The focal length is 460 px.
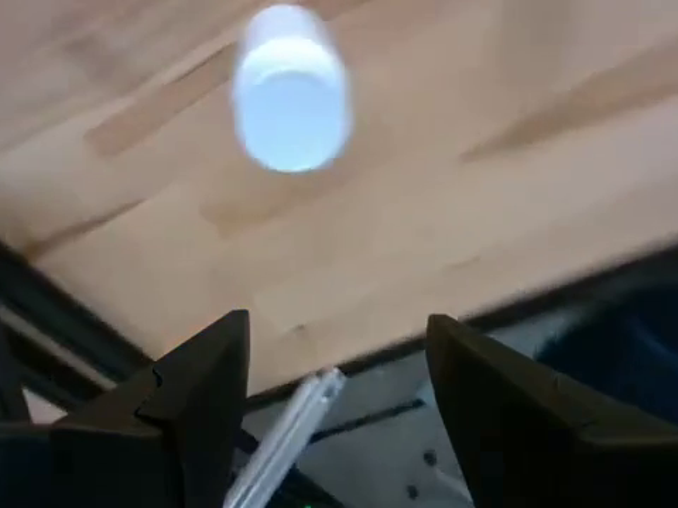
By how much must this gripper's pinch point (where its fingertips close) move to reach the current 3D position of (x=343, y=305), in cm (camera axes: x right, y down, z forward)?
(0.1, 1.4, 19.4)

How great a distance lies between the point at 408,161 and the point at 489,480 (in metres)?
0.184

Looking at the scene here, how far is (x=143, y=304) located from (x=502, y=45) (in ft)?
0.794

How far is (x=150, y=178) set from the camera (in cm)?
22.5

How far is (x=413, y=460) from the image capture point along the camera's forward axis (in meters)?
0.441

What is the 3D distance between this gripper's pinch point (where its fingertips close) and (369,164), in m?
0.146

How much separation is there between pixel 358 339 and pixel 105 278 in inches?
6.78

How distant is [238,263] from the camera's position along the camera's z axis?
0.268m

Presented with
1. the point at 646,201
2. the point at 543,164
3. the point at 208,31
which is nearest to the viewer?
the point at 208,31

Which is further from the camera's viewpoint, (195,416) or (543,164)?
(543,164)

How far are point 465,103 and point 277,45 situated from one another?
0.372 feet

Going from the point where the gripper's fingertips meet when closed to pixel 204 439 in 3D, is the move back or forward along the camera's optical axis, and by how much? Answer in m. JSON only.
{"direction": "back", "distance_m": 0.037}

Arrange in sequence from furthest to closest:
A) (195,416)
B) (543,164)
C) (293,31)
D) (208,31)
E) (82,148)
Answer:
(543,164), (82,148), (208,31), (293,31), (195,416)

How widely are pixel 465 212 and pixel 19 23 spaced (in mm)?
233

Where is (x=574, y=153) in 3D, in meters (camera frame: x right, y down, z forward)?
(0.125, -0.054, 0.254)

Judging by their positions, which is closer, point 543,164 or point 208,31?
point 208,31

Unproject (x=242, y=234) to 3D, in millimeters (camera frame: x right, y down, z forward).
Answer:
(-55, -11, 256)

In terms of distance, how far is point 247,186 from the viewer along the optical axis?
0.237 metres

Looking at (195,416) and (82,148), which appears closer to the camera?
(195,416)

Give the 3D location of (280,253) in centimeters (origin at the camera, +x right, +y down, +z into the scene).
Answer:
(-3.5, 0.0, 26.8)

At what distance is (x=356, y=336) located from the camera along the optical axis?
32.6 cm

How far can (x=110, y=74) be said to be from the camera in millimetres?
191

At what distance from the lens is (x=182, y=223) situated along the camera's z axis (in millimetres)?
245

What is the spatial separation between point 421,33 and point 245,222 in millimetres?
127

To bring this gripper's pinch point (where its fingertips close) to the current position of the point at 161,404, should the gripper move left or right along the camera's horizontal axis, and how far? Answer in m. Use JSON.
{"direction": "left", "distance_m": 0.026}

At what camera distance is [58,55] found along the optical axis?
183mm

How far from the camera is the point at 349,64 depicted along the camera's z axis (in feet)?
0.674
